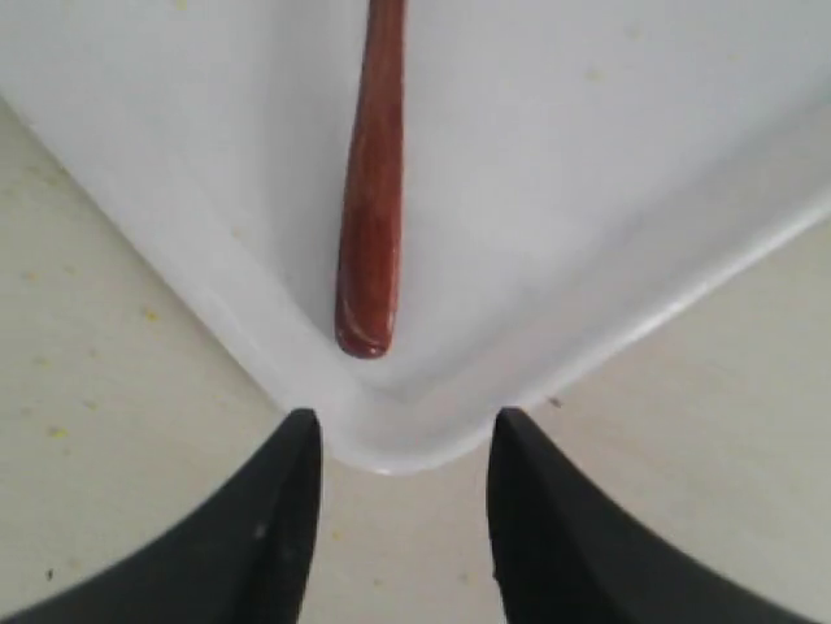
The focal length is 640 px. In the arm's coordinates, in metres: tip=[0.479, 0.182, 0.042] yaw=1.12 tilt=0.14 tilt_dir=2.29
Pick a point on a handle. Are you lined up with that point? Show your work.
Handle: pixel (370, 228)
Spot straight below the gripper: (398, 365)
Offset right in the picture ≈ -0.008 m
Offset up in the picture ≈ 0.036 m
Picture right, in the arm's axes = (cos(yaw), sin(yaw)) = (cos(1.12), sin(1.12)) = (0.436, 0.900)
Picture up, in the arm's axes = (-sin(yaw), cos(yaw)) = (-0.900, 0.436)
Move = offset right * picture right + offset up * picture up = -0.008 * (0.436, 0.900) + 0.036 * (-0.900, 0.436) = (-0.036, 0.008) m
Target = tip + move = (0.479, 0.182) + (-0.036, 0.008) = (0.443, 0.190) m
Length of the move = sqrt((-0.036)^2 + 0.008^2) = 0.037 m
Lined up (within 0.02 m)? 0.037 >= 0.02, so no
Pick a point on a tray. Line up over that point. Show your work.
Tray: pixel (613, 155)
Spot straight below the gripper: (398, 365)
Offset right in the picture ≈ 0.051 m
Offset up in the picture ≈ 0.055 m
Picture right, in the arm's axes = (cos(yaw), sin(yaw)) = (cos(1.12), sin(1.12)) = (0.436, 0.900)
Picture up, in the arm's axes = (-sin(yaw), cos(yaw)) = (-0.900, 0.436)
Move = offset right * picture right + offset up * picture up = 0.051 * (0.436, 0.900) + 0.055 * (-0.900, 0.436) = (-0.027, 0.070) m
Target = tip + move = (0.479, 0.182) + (-0.027, 0.070) = (0.452, 0.252) m
Length of the move = sqrt((-0.027)^2 + 0.070^2) = 0.075 m
Lined up before moving (within 0.02 m)? 0.075 >= 0.02, so no
